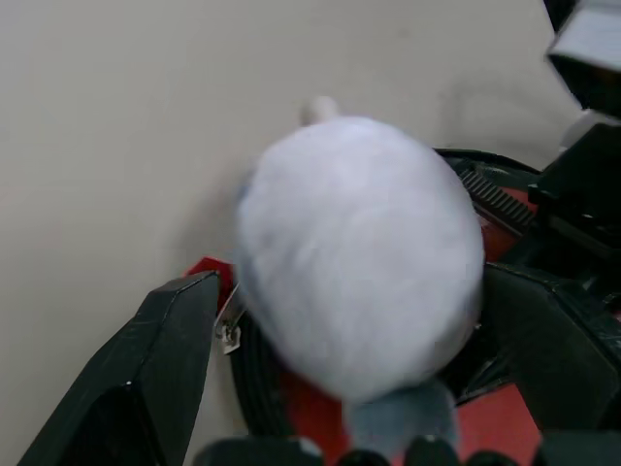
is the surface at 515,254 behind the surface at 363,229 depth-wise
Yes
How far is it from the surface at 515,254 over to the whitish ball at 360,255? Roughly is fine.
0.08 m
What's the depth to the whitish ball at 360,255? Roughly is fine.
0.08 m
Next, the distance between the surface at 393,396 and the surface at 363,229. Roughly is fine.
0.05 m
